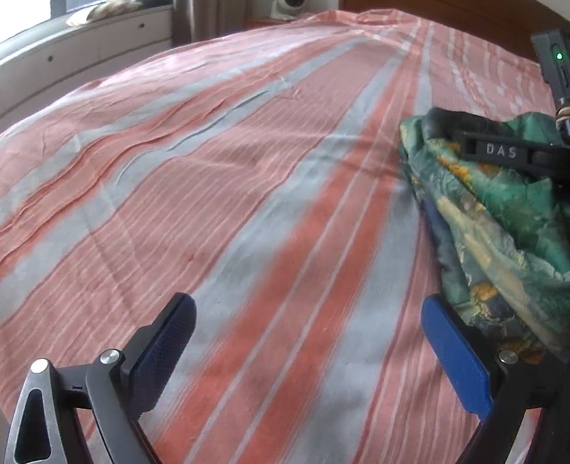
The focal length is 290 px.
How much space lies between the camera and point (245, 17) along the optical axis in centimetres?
162.1

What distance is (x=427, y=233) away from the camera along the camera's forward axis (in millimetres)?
172

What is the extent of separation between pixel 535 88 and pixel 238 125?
58.58 inches

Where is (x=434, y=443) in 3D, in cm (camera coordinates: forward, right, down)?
(8.8, 6.4, 9.7)

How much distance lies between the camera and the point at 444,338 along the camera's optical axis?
85 mm

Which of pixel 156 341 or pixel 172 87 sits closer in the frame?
pixel 156 341

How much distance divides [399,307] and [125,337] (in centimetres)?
13.9

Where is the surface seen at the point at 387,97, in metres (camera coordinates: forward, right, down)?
(0.340, 0.138, -0.185)

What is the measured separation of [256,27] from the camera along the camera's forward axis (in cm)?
141.9

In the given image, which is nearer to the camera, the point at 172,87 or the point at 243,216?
the point at 243,216

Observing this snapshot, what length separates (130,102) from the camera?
0.835ft

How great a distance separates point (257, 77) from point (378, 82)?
18.8 centimetres

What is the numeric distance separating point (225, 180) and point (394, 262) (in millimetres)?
120

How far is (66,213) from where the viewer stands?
0.151 metres

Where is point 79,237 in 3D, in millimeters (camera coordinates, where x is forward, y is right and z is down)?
(141, -127, 5)

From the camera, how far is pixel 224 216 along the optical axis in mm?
168

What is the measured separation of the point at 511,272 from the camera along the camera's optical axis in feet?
0.295

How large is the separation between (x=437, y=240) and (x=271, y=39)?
0.559 metres

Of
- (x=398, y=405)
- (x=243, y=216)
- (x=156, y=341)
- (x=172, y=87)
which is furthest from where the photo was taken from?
(x=172, y=87)

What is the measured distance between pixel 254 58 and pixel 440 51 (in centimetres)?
93.5

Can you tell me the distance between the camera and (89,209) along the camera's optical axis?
155 millimetres

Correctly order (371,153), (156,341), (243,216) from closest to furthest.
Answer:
(156,341) → (243,216) → (371,153)

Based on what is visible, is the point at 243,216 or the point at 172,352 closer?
the point at 172,352
